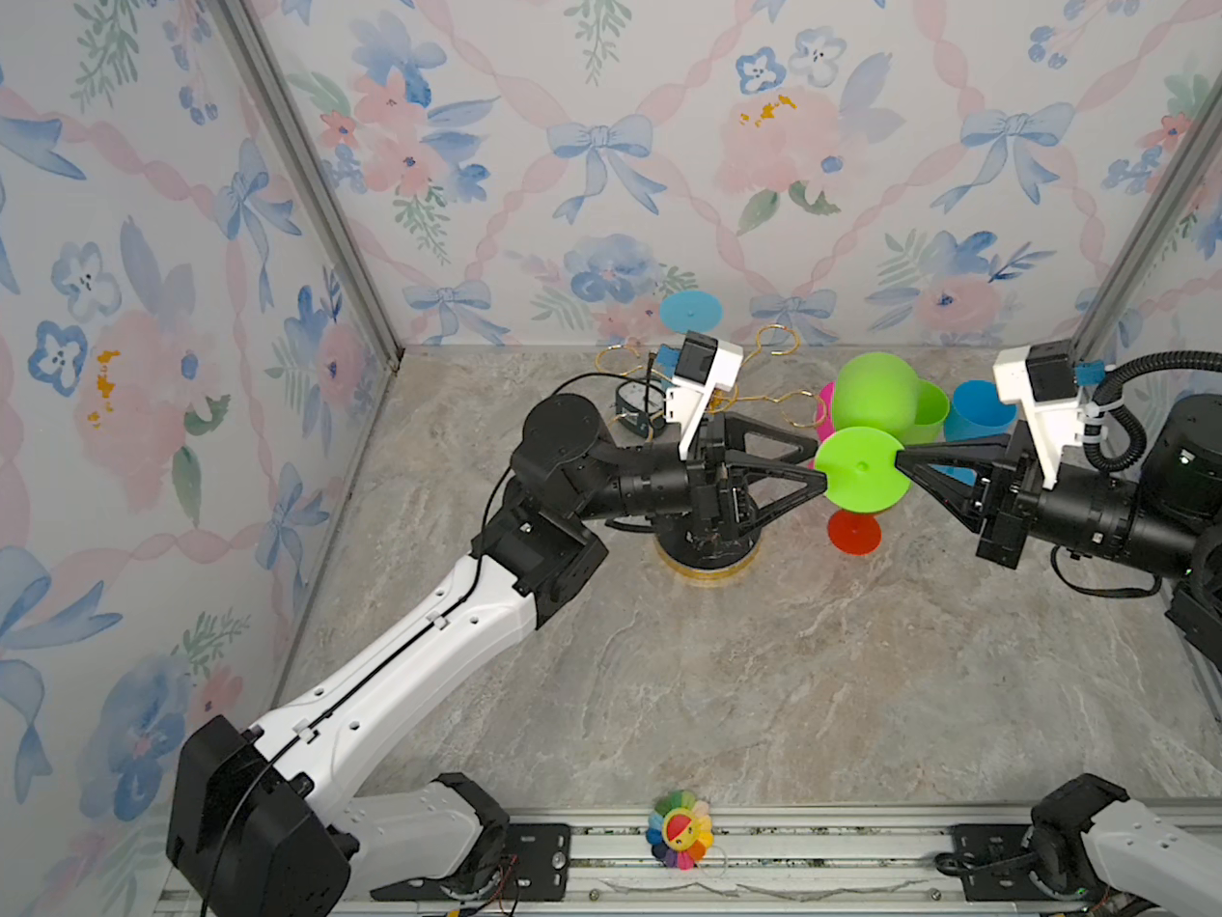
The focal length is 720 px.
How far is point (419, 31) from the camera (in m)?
0.871
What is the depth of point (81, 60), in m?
0.631
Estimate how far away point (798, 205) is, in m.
1.058
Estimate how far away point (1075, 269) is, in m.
1.141
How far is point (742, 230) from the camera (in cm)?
109.3
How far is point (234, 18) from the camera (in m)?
0.821
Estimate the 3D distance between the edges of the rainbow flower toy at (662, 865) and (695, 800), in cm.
7.0
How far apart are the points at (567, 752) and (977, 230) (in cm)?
92.6
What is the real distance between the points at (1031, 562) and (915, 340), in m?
0.437
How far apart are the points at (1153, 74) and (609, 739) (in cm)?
105.8
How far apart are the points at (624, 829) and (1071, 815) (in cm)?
44.9
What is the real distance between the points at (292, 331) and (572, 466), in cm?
70.2
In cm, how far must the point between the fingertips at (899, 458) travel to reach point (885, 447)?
1.5
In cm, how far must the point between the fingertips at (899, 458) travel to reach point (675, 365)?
18.6
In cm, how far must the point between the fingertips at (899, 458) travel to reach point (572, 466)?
24.7
